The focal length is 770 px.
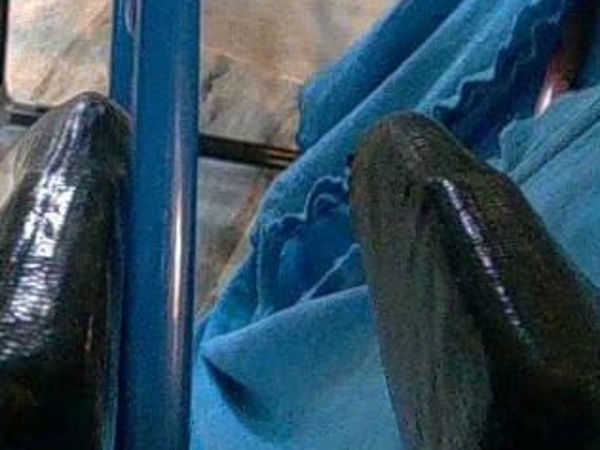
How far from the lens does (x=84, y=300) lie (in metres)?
0.066

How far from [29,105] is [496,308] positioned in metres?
0.810

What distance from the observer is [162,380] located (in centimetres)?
8.2

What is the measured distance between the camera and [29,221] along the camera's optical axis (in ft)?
0.229

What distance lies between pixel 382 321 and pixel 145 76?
43 millimetres

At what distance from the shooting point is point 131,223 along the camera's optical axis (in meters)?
0.087

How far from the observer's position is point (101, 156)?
84 mm

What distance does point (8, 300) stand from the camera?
0.202 feet

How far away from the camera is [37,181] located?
76 mm

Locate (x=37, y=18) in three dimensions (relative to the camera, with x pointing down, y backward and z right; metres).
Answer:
(-0.254, -0.902, -0.324)

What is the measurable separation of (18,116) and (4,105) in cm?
1.9

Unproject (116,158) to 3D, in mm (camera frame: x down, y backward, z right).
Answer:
(-8, -87, -21)

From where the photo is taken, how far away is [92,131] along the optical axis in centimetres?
8.8

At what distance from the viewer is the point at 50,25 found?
0.904 metres

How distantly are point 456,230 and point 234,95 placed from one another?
88.7 centimetres

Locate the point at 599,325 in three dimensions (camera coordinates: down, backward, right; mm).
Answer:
(8, -68, 24)
